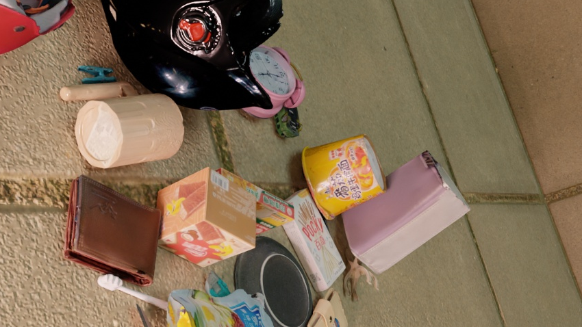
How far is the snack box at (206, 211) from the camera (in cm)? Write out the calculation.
Opposite edges: (206, 167), (206, 266)
Actual span ≈ 12.6 cm
Apparent span = 266 − 167 = 99 px
Focal length ≈ 630 px
Depth = focal length × actual span / apparent span = 630 × 12.6 / 99 = 80.2 cm
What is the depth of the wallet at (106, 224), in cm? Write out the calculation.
Opposite edges: (67, 215), (157, 246)
Actual span ≈ 10.9 cm
Apparent span = √((157 − 67)² + (246 − 215)²) = 95 px
Depth = focal length × actual span / apparent span = 630 × 10.9 / 95 = 72.3 cm
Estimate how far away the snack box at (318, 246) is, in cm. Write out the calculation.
Opposite edges: (288, 197), (332, 285)
Actual span ≈ 16.2 cm
Apparent span = √((332 − 288)² + (285 − 197)²) = 98 px
Depth = focal length × actual span / apparent span = 630 × 16.2 / 98 = 104.1 cm
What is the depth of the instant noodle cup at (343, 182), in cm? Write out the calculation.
Opposite edges: (305, 147), (334, 217)
Actual span ≈ 13.3 cm
Apparent span = √((334 − 305)² + (217 − 147)²) = 76 px
Depth = focal length × actual span / apparent span = 630 × 13.3 / 76 = 110.2 cm
